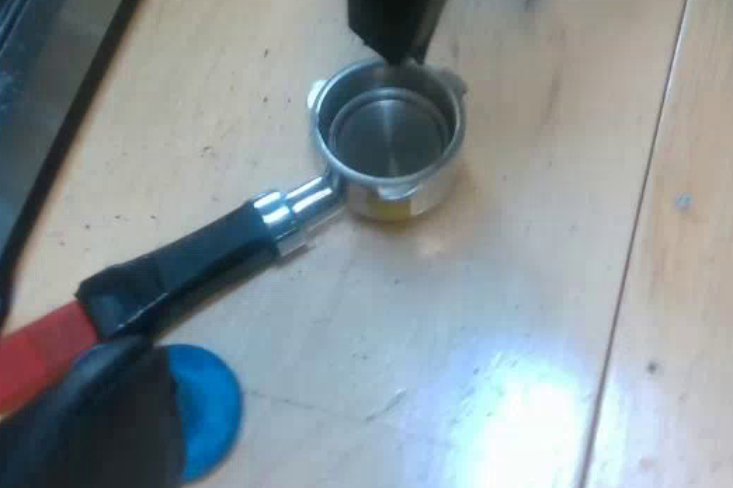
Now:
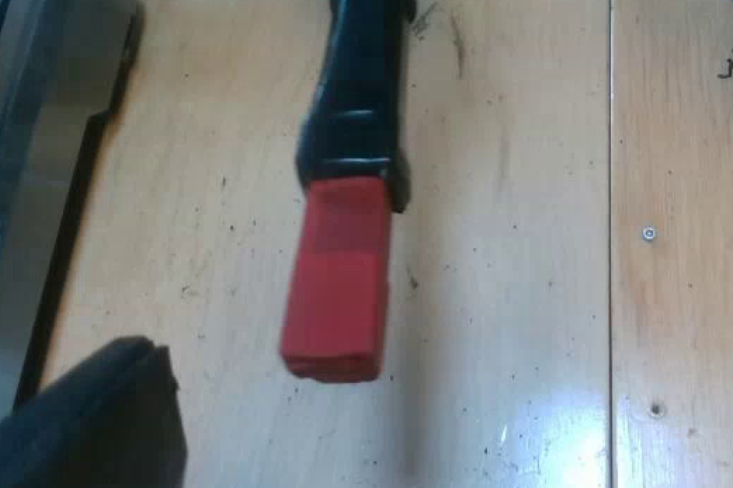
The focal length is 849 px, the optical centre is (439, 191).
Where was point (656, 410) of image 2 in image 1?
[652, 369]
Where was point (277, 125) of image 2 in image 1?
[332, 9]
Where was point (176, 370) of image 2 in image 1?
[182, 225]
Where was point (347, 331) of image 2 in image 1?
moved
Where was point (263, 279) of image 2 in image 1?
[287, 157]
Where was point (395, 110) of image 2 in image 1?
moved
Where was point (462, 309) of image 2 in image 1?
[481, 231]
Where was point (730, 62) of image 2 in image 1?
out of view
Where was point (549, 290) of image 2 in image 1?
[571, 233]
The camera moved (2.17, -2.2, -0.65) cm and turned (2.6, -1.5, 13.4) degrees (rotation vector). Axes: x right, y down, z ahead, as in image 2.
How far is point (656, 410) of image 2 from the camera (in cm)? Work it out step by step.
In image 1: (652, 369)
Lens distortion: small
Without the rotation = (652, 369) rotated by (-2.6, 1.5, -13.4) degrees = (718, 353)
Disparity in x = 718 - 656 = 62 px
Pixels from centre = 718 - 439 = 279 px
Depth = (focal length * move right - pixels from centre * move ahead) / disparity = (849 * 2.17 - 279 * (-0.65)) / 62 = (1842.33 - (-181.35)) / 62 = 2023.68 / 62 = 32.6 cm
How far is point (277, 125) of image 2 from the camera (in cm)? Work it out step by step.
In image 1: (332, 9)
Lens distortion: small
Without the rotation = (332, 9) rotated by (-2.6, 1.5, -13.4) degrees = (321, 76)
Disparity in y = 76 - 125 = -49 px
Pixels from centre = 76 - 191 = -115 px
Depth = (focal length * move down - pixels from centre * move ahead) / disparity = (849 * (-2.2) - (-115) * (-0.65)) / (-49) = (-1867.8 - 74.75) / (-49) = -1942.55 / (-49) = 39.6 cm
